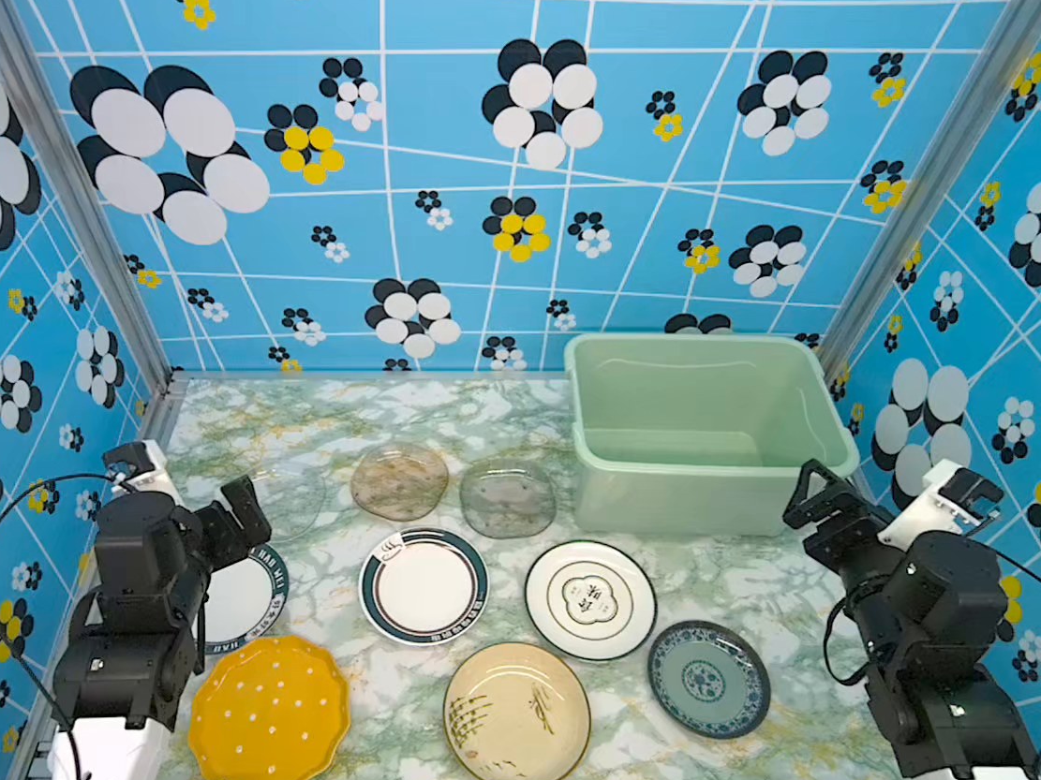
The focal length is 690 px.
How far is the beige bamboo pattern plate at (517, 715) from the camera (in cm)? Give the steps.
Real size ≈ 17.9 cm
Edges: (443, 715), (591, 715)
Size in pixels = 591 − 443 = 148 px
Depth = focal length × real size ÷ size in pixels = 690 × 17.9 ÷ 148 = 83.5 cm
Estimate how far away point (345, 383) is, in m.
1.224
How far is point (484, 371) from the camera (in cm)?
128.4
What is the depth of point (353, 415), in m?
1.174
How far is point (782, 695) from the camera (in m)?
0.873
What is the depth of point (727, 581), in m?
0.971
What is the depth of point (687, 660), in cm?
89.7
